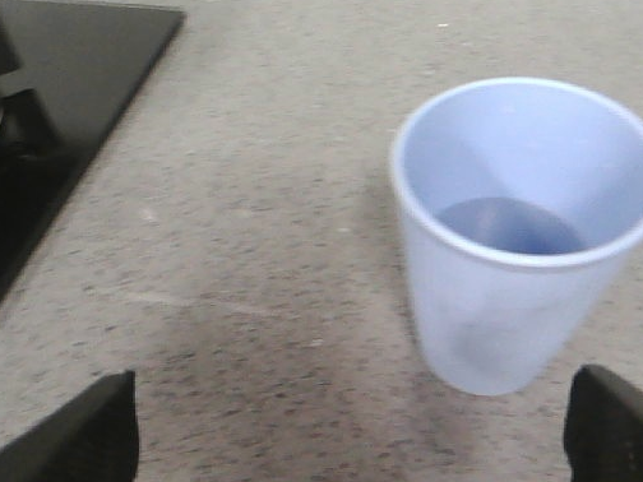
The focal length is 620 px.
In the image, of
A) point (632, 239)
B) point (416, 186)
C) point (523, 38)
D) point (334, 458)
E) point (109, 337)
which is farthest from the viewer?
point (523, 38)

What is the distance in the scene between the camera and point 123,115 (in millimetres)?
390

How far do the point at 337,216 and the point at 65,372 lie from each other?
0.14m

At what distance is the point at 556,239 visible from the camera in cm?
23.5

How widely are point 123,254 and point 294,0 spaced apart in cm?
24.7

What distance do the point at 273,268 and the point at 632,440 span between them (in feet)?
0.74

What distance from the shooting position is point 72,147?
14.45 inches

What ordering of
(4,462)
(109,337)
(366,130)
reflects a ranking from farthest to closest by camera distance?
(366,130) > (109,337) > (4,462)

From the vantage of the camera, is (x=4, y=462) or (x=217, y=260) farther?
(x=217, y=260)

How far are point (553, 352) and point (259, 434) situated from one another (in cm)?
11.9

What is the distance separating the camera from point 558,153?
223mm

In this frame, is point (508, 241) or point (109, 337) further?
point (109, 337)

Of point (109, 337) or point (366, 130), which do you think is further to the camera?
point (366, 130)

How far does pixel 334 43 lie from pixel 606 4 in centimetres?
19.2

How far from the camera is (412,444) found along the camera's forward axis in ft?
0.80

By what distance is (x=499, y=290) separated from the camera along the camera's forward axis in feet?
0.59

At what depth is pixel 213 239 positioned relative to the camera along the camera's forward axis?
1.055ft

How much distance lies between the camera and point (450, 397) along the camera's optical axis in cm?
25.5

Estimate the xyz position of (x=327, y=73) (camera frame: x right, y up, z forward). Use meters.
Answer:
(0.004, 0.108, 0.405)

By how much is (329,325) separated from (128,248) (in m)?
0.11

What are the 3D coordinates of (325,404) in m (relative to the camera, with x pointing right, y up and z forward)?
(0.002, -0.068, 0.258)

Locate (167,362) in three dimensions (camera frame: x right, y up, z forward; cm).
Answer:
(-6.7, -5.3, 27.8)

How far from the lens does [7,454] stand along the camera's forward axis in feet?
0.28
